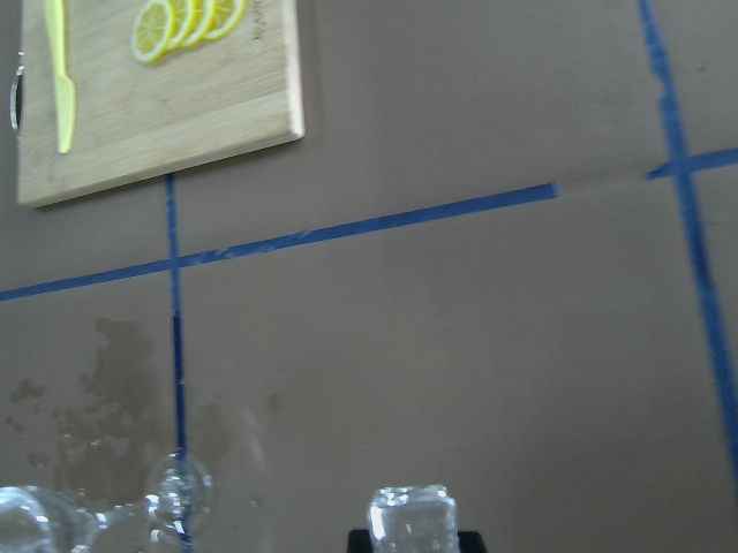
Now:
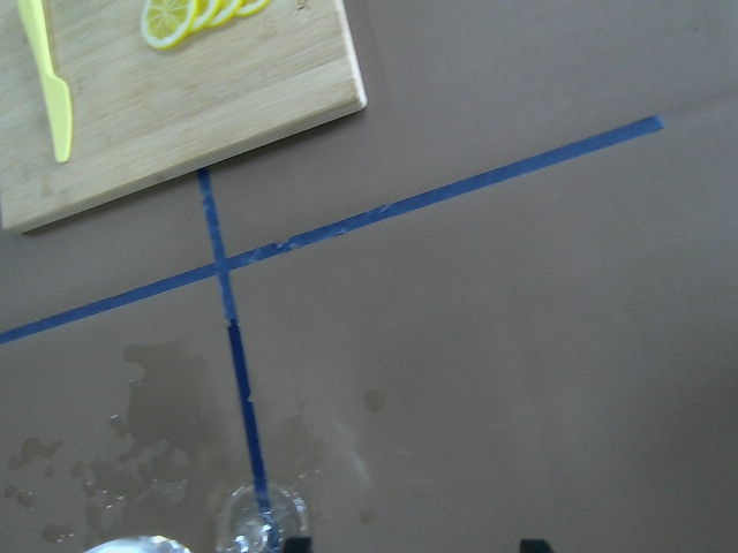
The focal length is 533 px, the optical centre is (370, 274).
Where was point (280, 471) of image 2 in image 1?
[196, 447]
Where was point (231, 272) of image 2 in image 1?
[180, 269]
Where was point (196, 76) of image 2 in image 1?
[169, 90]
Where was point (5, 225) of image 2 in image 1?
[19, 200]
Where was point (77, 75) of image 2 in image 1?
[82, 77]
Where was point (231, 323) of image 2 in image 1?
[175, 313]
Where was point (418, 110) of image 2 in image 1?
[346, 145]
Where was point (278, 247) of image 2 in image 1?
[218, 254]
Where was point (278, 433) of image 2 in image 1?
[198, 415]
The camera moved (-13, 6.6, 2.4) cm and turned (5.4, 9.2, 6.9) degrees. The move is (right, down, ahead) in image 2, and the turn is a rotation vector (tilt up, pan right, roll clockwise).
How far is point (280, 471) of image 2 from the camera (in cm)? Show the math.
Same point in image 1: (196, 447)
Lens distortion: small
With the camera's turn undone = (196, 447) rotated by (-5.4, -9.2, -6.9) degrees = (114, 546)
Shift in x = 114 − 280 = -166 px
Pixels from centre = 114 − 370 = -256 px
Depth = (focal length × move right − pixels from centre × move ahead) ÷ shift = (533 × (-13) − (-256) × 2.4) ÷ (-166) = (-6929 − (-614.4)) ÷ (-166) = -6314.6 ÷ (-166) = 38.0 cm
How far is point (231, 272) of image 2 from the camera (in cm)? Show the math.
Same point in image 1: (180, 269)
Lens distortion: small
With the camera's turn undone = (180, 269) rotated by (-5.4, -9.2, -6.9) degrees = (79, 351)
Shift in x = 79 − 231 = -152 px
Pixels from centre = 79 − 370 = -291 px
Depth = (focal length × move right − pixels from centre × move ahead) ÷ shift = (533 × (-13) − (-291) × 2.4) ÷ (-152) = (-6929 − (-698.4)) ÷ (-152) = -6230.6 ÷ (-152) = 41.0 cm
